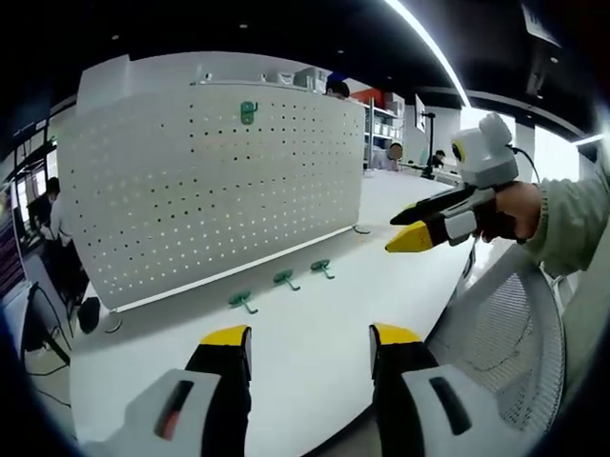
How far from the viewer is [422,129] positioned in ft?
5.785

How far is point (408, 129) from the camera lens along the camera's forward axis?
445.3 centimetres

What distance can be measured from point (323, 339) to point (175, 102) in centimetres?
43.0

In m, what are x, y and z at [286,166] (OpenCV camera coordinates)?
(-0.044, -0.137, 0.396)

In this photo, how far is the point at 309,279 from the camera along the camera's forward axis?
393mm

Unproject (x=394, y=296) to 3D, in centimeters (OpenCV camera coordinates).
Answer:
(16.0, 11.8, 34.0)

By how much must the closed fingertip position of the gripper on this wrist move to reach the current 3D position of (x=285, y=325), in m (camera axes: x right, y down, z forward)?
(-0.032, 0.091, 0.162)

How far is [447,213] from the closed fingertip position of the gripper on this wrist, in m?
0.156

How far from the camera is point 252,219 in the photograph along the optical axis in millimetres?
391

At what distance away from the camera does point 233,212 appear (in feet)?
1.184

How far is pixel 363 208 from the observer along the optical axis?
783 millimetres

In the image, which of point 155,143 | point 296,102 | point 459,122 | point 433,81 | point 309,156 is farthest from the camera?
point 459,122

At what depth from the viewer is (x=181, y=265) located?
32.2cm

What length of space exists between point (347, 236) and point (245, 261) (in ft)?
0.952

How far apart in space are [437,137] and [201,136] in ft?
19.314

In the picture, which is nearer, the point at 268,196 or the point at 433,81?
the point at 268,196

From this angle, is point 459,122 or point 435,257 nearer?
point 435,257

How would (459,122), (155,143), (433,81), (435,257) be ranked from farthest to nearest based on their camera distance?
(459,122) → (433,81) → (435,257) → (155,143)

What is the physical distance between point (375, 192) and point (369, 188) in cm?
9.9

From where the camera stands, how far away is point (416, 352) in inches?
2.78

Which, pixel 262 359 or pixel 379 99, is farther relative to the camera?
pixel 379 99

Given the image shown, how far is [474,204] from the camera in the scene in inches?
5.55

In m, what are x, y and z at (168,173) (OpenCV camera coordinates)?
(-0.225, -0.095, 0.258)

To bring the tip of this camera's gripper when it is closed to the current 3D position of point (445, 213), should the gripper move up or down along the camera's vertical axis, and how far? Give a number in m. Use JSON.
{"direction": "up", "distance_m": 0.069}

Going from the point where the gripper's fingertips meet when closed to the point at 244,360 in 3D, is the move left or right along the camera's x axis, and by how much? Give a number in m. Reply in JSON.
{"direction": "left", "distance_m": 0.026}

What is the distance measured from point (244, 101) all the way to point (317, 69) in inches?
115.66

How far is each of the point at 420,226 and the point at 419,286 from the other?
0.252 m
